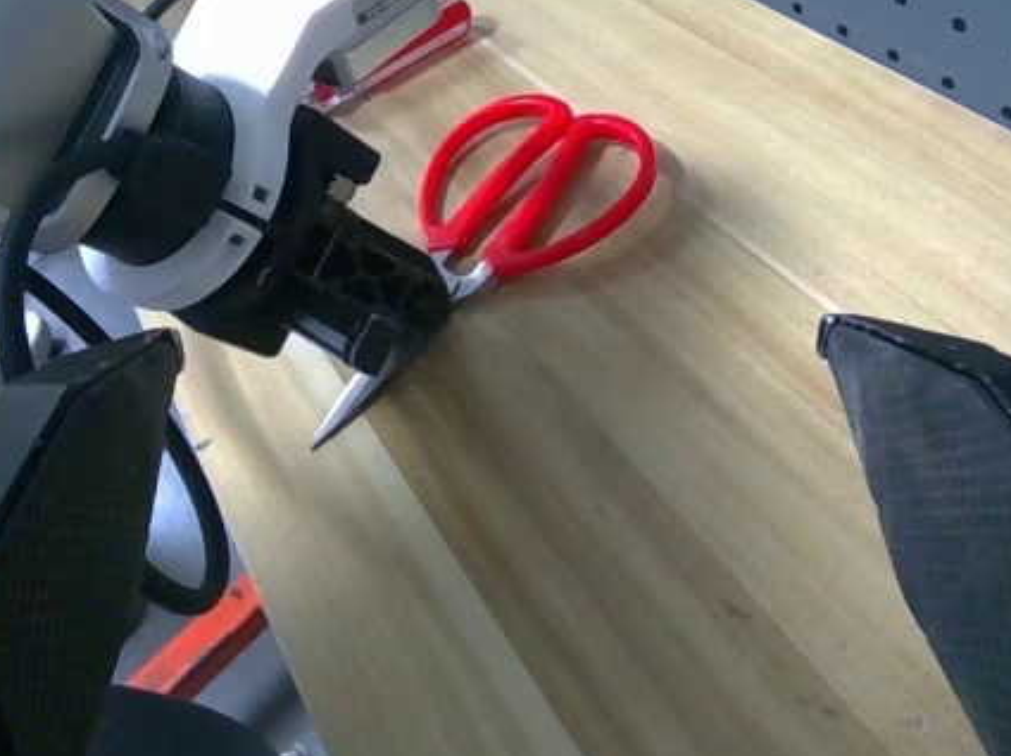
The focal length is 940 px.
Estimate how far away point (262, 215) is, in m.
0.220
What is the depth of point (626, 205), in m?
0.342
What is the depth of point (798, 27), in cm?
39.4
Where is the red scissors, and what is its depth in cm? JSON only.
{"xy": [562, 131], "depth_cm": 37.8}
